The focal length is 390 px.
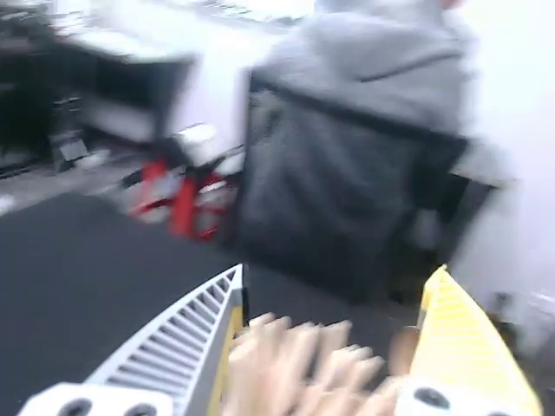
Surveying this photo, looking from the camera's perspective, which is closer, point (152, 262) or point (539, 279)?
point (152, 262)

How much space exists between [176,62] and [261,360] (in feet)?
6.299

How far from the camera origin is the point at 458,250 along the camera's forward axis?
1.591m

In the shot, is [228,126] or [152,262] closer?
[152,262]

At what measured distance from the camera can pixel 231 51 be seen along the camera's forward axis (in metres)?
2.016

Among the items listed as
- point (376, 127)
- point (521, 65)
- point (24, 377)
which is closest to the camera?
point (24, 377)

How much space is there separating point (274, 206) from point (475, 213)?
98.5 centimetres

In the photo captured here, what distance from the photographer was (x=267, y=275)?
50.6 cm

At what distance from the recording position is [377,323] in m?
0.478

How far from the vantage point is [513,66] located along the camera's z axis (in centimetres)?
137.5

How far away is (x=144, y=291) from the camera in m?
0.437

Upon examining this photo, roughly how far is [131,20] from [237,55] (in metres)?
0.687

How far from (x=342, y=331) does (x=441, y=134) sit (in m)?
0.427

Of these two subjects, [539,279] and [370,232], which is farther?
[539,279]

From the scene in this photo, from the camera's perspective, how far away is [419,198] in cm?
78.2

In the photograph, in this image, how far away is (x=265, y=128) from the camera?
2.682ft

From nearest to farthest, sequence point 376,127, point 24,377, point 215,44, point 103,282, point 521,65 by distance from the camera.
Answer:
point 24,377
point 103,282
point 376,127
point 521,65
point 215,44

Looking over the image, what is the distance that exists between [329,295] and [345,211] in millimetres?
321

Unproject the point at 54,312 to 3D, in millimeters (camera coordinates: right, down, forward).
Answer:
(-210, 107, 389)

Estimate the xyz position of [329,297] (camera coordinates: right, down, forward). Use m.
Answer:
(0.079, 0.119, 0.497)

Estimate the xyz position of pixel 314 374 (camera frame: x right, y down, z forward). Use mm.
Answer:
(48, 178, 409)

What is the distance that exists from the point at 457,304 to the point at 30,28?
2.121m

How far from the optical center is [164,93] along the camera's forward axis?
2081 millimetres
